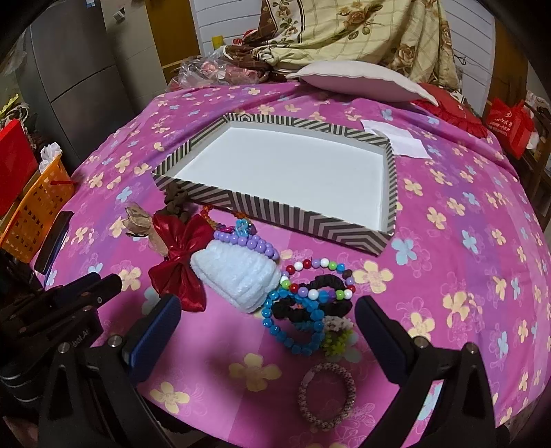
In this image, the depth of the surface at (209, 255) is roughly 7.9 inches.
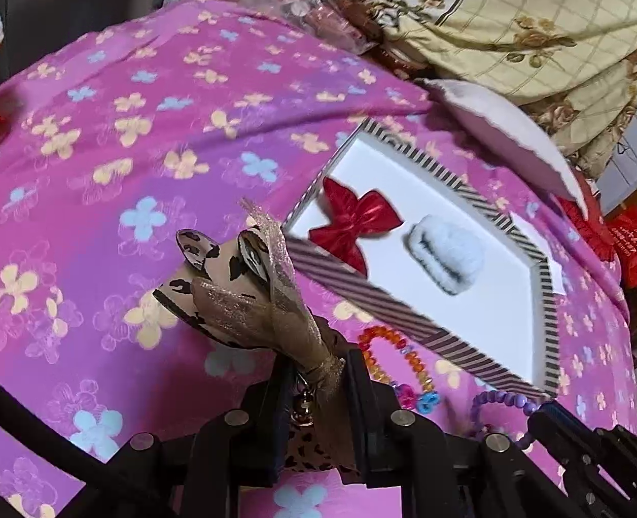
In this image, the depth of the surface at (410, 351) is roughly 9.6 inches.
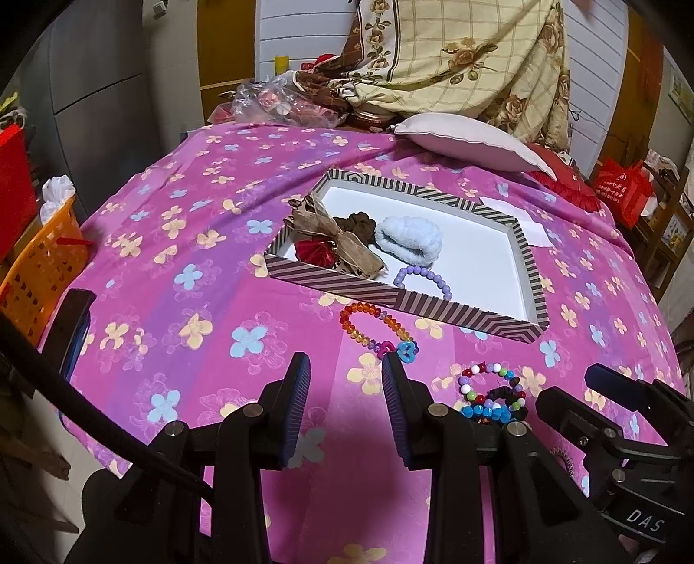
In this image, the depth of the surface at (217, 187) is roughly 17.2 inches.
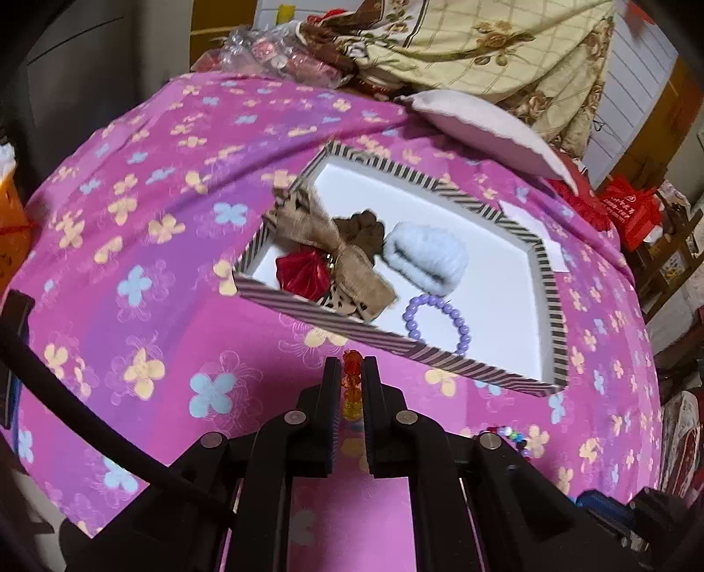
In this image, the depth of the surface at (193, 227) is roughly 9.4 inches.
